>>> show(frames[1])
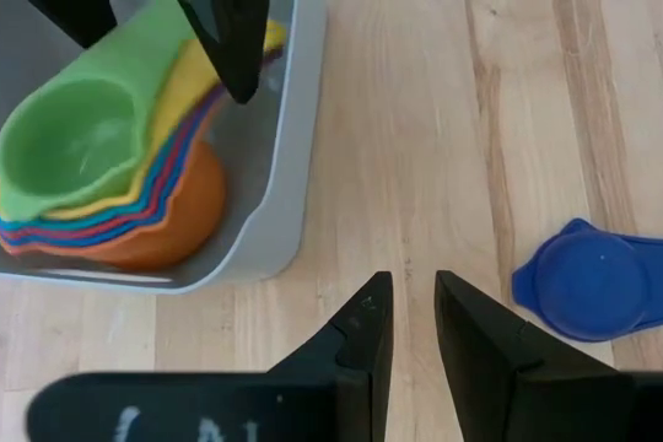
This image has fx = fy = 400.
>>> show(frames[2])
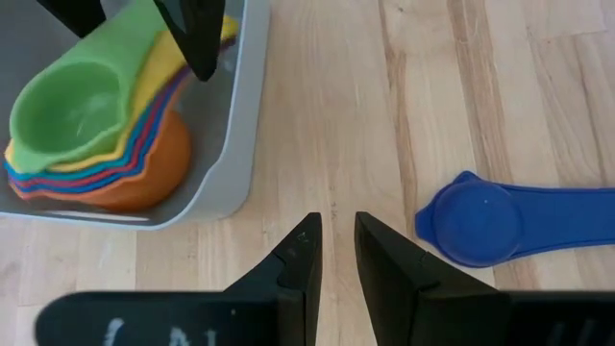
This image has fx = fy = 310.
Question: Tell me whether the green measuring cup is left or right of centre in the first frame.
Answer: left

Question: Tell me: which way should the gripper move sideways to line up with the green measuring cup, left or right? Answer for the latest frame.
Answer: left

